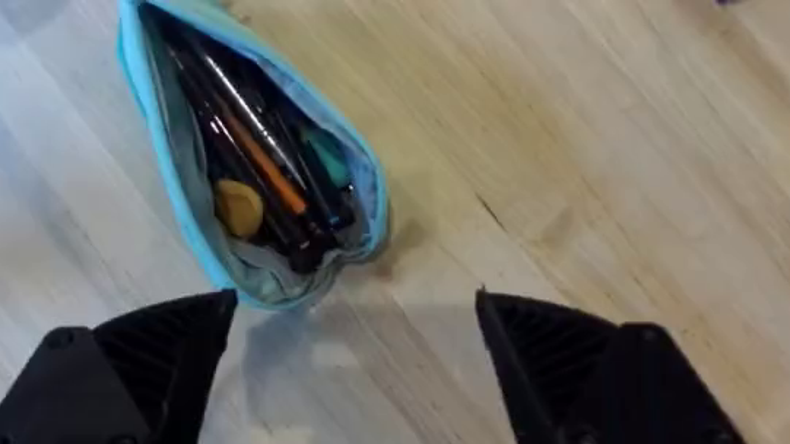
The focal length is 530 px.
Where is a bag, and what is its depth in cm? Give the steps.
Pixel: (192, 235)
Edge pixels: (166, 181), (311, 86)
Apparent size = sqrt((311 - 166)**2 + (181 - 86)**2) = 173 px
True size ~ 9.0 cm
Distance = focal length * true size / apparent size = 530 * 9.0 / 173 = 27.6 cm
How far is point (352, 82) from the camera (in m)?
0.377
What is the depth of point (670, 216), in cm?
37.0
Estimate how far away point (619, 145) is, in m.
0.374
